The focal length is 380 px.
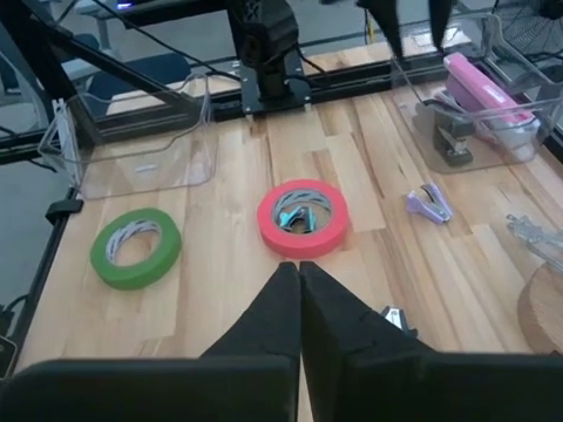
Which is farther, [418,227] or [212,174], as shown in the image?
[212,174]

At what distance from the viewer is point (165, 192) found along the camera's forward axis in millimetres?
600

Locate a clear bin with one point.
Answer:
(482, 111)

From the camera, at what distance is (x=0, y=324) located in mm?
434

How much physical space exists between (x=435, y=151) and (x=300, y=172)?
20.0cm

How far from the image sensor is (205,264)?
0.50 meters

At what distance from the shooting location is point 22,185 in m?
2.08

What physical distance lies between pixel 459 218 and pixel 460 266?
0.07 metres

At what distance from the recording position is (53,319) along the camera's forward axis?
46.7cm

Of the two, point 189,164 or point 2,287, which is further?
point 2,287

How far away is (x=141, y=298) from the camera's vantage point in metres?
0.47

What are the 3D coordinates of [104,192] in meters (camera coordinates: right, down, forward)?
(-0.295, -0.030, 0.618)

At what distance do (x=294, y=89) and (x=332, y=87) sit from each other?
0.235ft

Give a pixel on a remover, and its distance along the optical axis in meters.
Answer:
(299,219), 0.509 meters

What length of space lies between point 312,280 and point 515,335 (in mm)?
387

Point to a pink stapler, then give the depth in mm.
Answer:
(488,84), 548 mm

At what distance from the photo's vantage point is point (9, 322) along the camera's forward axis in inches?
17.65

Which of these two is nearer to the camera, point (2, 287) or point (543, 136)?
point (543, 136)

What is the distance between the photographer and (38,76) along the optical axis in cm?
60.0

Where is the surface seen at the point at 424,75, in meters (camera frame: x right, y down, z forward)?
(0.258, -0.247, 0.704)
